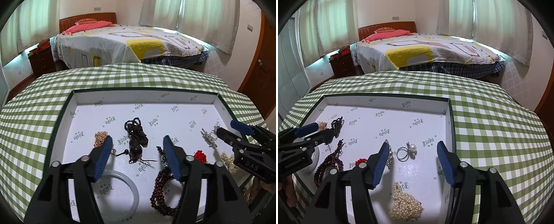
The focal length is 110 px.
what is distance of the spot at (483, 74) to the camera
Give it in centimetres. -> 77.4 centimetres.
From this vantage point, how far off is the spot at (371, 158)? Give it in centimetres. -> 8.6 centimetres.
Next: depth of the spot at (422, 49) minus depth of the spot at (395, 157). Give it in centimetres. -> 25.8 centimetres.
